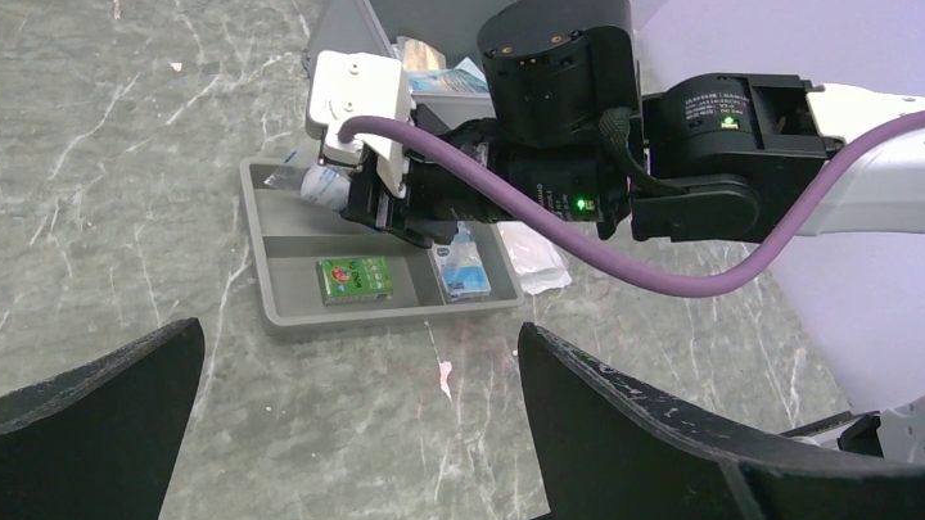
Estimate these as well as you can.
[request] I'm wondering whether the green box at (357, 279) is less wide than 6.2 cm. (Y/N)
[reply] Y
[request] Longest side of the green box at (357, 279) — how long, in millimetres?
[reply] About 59 mm
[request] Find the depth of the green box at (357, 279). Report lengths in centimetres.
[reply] About 44.1 cm
